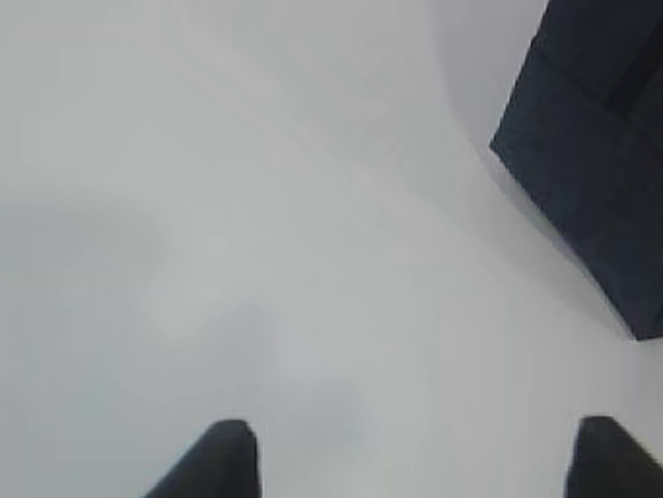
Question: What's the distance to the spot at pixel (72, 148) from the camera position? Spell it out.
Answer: forty-five centimetres

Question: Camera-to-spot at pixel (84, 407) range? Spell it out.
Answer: thirty-six centimetres

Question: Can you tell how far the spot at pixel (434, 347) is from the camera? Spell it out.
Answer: thirty-eight centimetres

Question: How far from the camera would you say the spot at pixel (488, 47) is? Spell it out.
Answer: forty-nine centimetres

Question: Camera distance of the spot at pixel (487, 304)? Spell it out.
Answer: thirty-nine centimetres

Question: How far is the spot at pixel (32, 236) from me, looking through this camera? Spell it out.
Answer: forty-one centimetres

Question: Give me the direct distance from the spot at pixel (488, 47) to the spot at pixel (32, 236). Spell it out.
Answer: twenty-four centimetres

